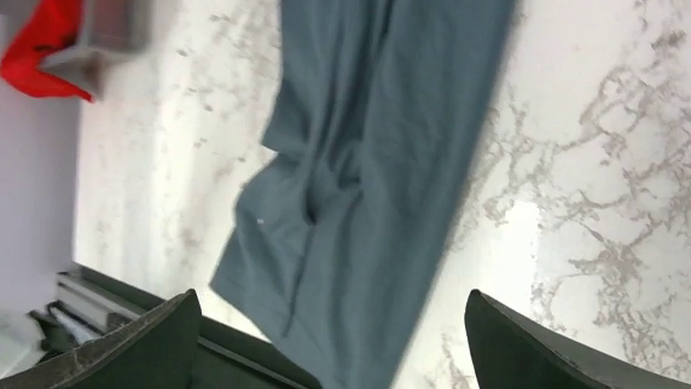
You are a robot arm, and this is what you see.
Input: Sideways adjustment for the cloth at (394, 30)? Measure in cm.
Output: right 4.3
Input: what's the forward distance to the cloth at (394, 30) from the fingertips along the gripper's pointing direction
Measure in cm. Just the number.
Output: 23.7
